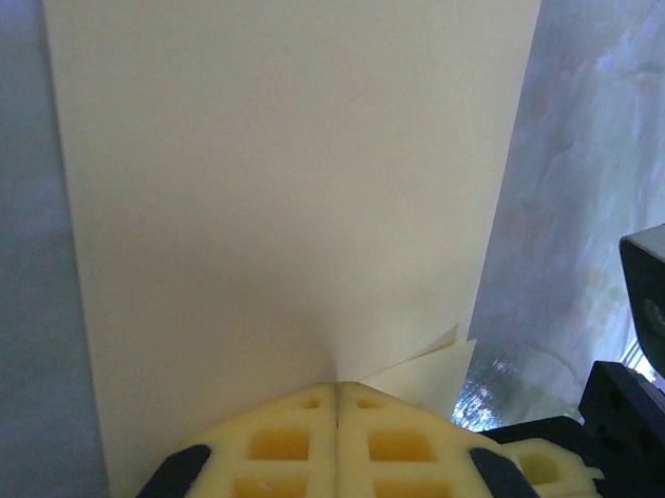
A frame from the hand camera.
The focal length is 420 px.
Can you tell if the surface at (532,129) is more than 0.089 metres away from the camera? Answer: yes
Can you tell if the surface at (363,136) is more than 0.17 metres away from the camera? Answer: no
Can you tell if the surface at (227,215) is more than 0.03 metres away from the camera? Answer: yes
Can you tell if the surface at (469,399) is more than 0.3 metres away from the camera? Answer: no
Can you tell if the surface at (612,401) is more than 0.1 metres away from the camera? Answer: yes
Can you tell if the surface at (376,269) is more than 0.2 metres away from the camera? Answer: no
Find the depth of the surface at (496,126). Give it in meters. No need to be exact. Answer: 0.11 metres
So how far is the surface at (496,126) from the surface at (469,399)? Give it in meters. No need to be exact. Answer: 0.10 metres
